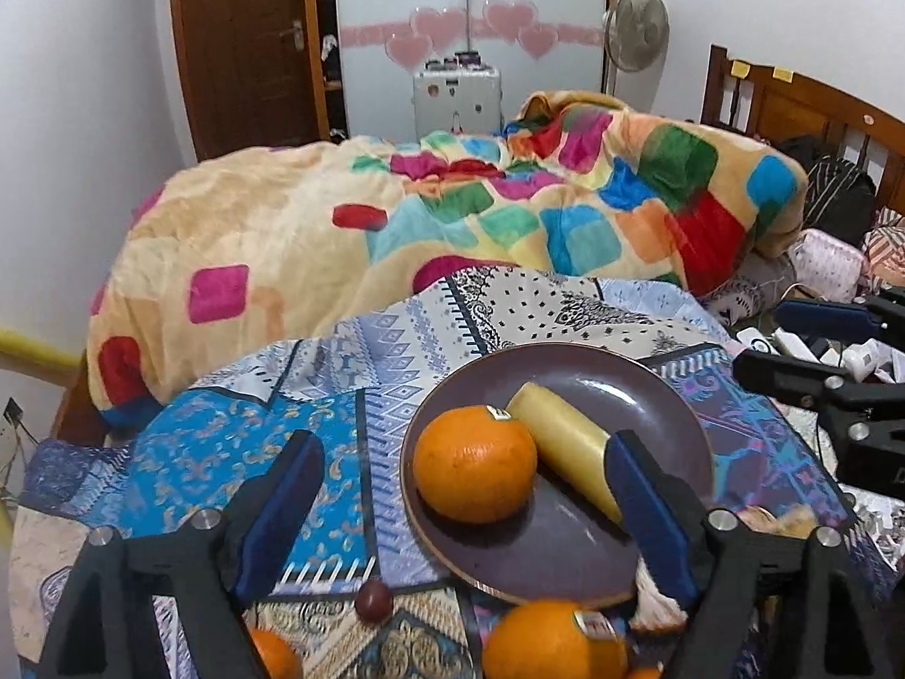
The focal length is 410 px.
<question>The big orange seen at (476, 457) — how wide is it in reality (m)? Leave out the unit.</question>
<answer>0.063</answer>
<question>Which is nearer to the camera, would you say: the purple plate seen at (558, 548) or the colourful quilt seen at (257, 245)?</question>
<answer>purple plate</answer>
